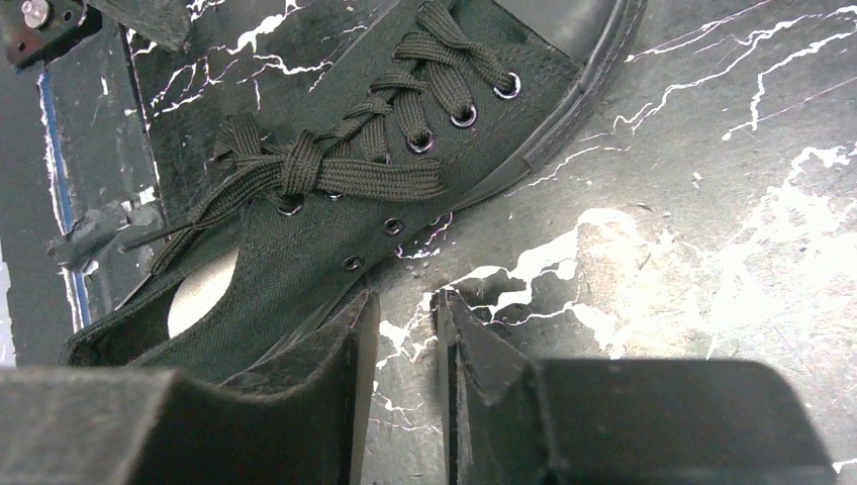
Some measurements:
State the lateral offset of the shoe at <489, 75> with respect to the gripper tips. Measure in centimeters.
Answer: 2.8 centimeters right
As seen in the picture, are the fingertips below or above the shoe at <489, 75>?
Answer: below
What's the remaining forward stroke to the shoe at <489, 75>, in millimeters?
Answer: about 49 millimeters
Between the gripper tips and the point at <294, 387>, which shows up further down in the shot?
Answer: the point at <294, 387>
